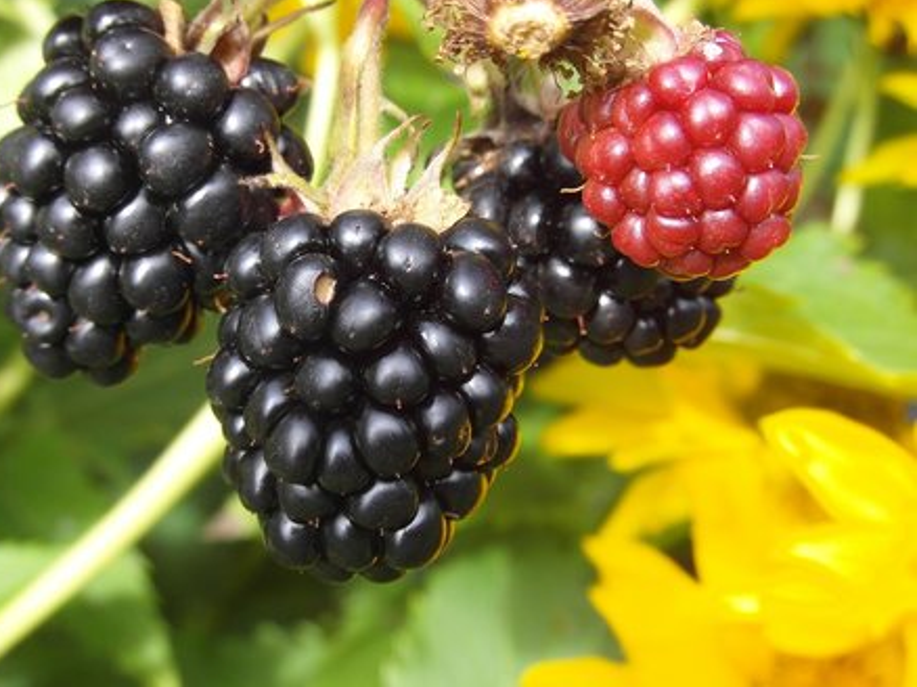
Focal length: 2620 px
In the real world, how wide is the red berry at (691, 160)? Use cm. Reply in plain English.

1.6 cm or so.

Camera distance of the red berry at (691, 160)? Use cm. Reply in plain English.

It's roughly 18.3 cm from the lens.

